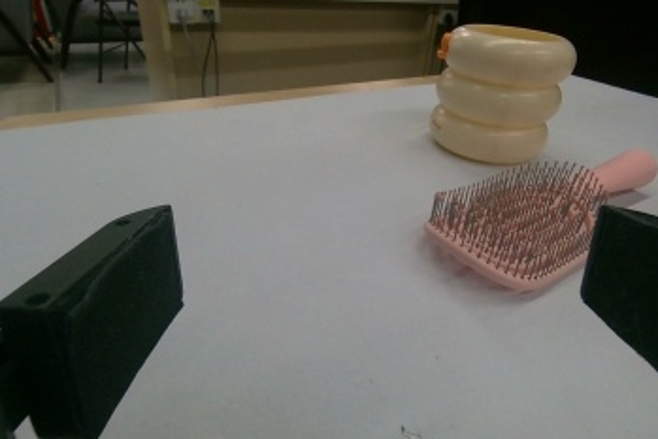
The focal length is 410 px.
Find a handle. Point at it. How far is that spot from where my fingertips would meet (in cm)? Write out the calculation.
Where the fingertips would meet: at (373, 220), depth ≈ 11.2 cm
Handle: at (625, 172), depth ≈ 30.0 cm
Forward = object depth - fingertip depth = 30.0 - 11.2 = 18.8 cm
Right of the fingertips ≈ 20.3 cm
Down from the fingertips ≈ -3.2 cm
Distance = √(forward² + right² + down²) = √(18.8² + 20.3² + (-3.2)²) = 27.9 cm
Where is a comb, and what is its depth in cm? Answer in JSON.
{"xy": [511, 223], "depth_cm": 23.0}
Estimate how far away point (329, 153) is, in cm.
35.1
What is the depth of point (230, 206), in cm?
27.0
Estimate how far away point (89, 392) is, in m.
0.06
